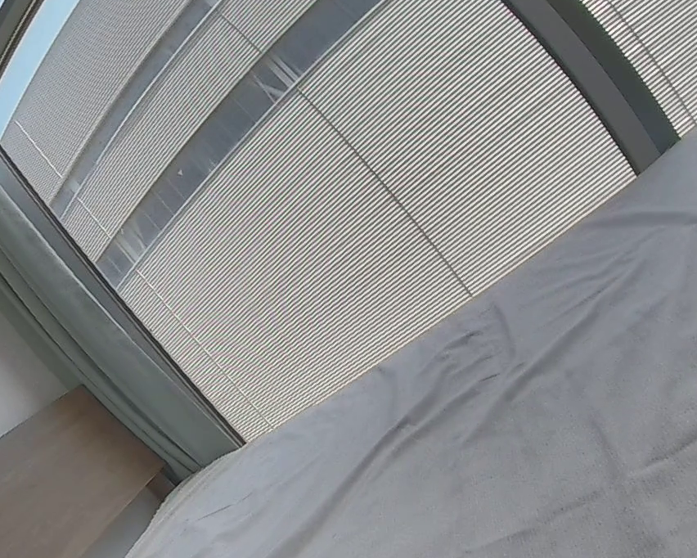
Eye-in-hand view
The surface at [482, 38] or the surface at [321, 375]: which one is nearer the camera? The surface at [482, 38]
From where this photo was taken, how far away is the surface at [103, 514], in mm? ~927mm
What's the length of the vector from the surface at [321, 375] to the surface at [191, 119], in mm? ~805mm
which one is more distant the surface at [191, 119] or the surface at [636, 422] The surface at [191, 119]
If I'm looking through this camera, how far away is the surface at [196, 203], in mm? ~1153mm
how far is the surface at [196, 203] from the surface at [103, 514] in real life
Report lengths in mm. ~929mm
